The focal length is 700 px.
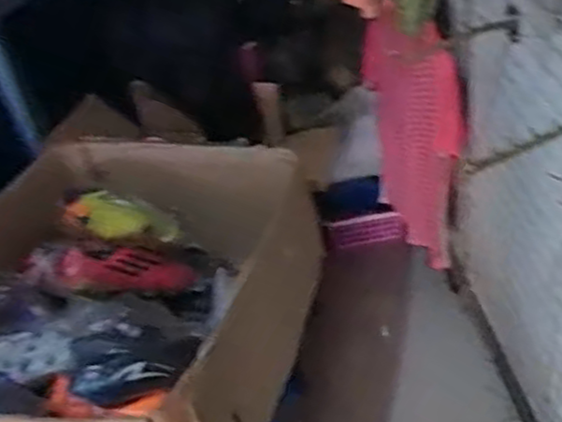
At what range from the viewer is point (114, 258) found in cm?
145.7

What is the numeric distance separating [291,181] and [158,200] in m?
0.387

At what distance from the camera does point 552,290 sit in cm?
147.9

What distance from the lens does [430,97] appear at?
1.851 m

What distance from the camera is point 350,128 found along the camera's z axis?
2.239m

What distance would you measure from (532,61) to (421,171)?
2.511 feet

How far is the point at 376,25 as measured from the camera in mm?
1879

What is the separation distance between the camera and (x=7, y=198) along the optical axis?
1.427 meters

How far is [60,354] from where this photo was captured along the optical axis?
4.072ft

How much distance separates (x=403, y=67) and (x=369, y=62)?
18.2cm

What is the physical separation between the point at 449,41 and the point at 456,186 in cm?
43.6

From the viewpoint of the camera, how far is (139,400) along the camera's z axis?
1.158 metres

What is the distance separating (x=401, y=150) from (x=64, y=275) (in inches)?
41.15

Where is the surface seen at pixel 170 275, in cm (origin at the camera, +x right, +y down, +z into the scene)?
(-20.7, 13.3, 151.6)

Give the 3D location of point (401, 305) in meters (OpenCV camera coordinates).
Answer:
(0.399, 0.311, 2.304)

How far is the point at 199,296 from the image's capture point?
4.775 feet

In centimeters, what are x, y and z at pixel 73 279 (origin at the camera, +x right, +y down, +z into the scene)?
(-36.3, 13.1, 143.6)
